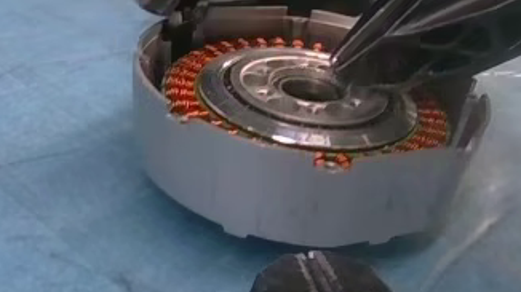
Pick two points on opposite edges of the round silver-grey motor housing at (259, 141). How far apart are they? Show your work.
Real span ≈ 8.0 cm
Endpoints: (134, 119), (460, 176)
Apparent span = √((460 - 134)² + (176 - 119)²) = 331 px
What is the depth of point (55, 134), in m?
0.190
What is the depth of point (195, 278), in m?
0.147
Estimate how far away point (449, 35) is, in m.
0.155
